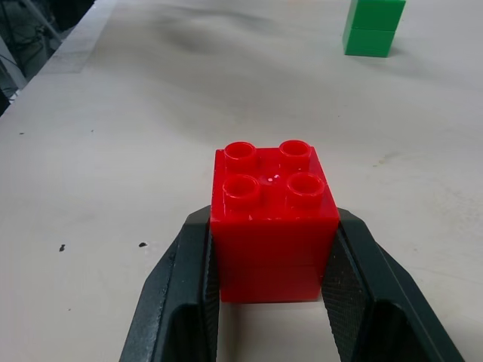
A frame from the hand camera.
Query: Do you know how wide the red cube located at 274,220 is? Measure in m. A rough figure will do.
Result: ~0.03 meters.
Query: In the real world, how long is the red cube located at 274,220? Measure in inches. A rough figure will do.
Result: ~2 inches.
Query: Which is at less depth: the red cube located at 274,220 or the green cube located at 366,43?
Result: The red cube.
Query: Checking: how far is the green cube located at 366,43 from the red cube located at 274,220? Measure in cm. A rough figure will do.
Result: ~19 centimeters.
